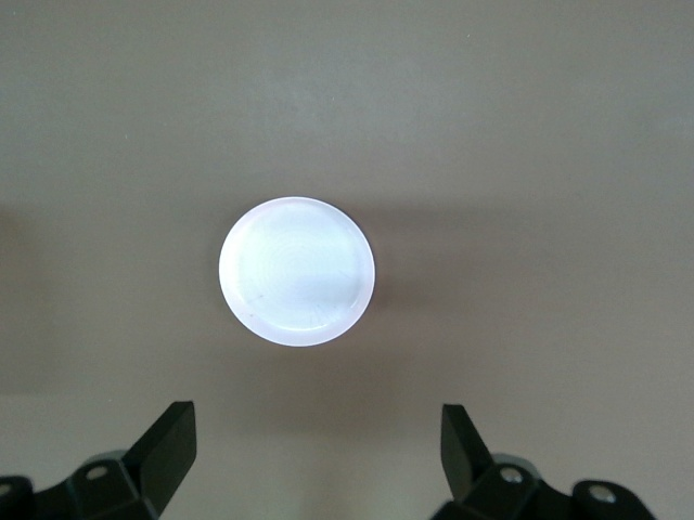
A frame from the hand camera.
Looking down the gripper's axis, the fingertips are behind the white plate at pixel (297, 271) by 35.6 centimeters.
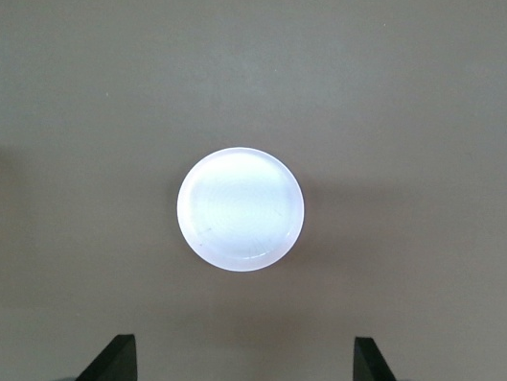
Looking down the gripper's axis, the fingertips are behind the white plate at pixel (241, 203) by 39.7 centimeters.
